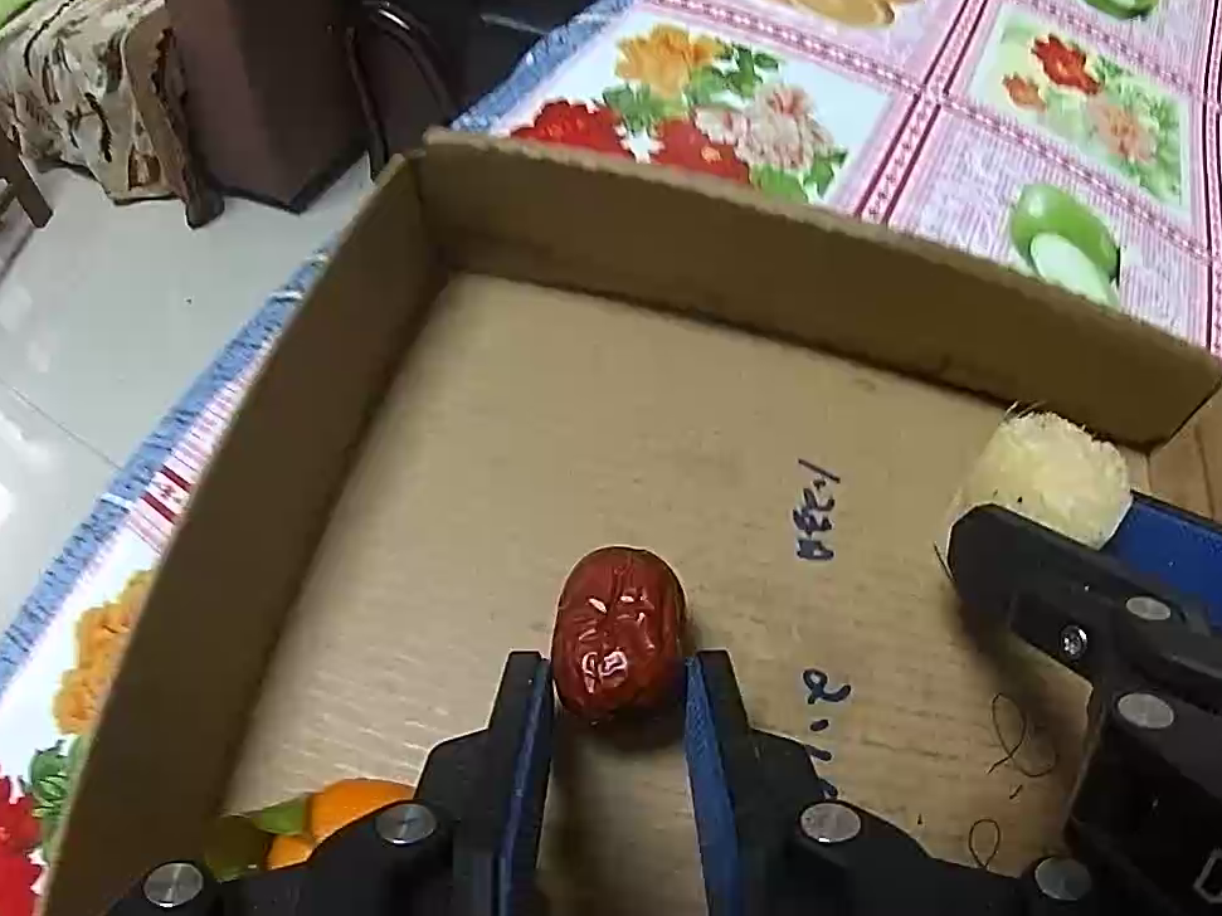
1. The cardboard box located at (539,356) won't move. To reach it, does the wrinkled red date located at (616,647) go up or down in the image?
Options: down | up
up
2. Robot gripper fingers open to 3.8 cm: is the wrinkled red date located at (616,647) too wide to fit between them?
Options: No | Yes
No
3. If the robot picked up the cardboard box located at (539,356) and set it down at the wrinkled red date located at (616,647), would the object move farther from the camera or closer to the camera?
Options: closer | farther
closer
